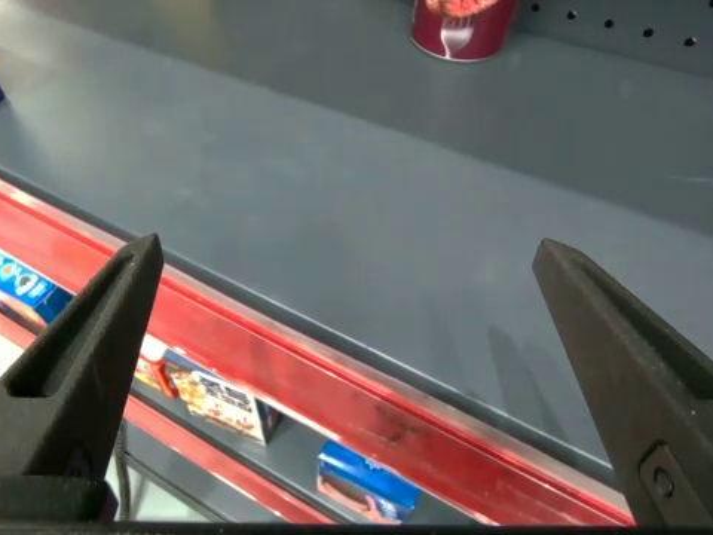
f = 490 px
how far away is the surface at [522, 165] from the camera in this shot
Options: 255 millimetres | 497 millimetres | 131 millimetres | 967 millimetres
255 millimetres
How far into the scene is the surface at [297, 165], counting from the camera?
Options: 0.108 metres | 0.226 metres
0.226 metres
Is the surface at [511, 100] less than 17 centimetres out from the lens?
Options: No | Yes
No
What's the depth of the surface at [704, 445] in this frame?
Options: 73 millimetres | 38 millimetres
73 millimetres
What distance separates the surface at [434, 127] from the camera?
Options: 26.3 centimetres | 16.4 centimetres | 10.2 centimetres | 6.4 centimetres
26.3 centimetres
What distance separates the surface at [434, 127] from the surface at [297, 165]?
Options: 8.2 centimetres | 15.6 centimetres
8.2 centimetres
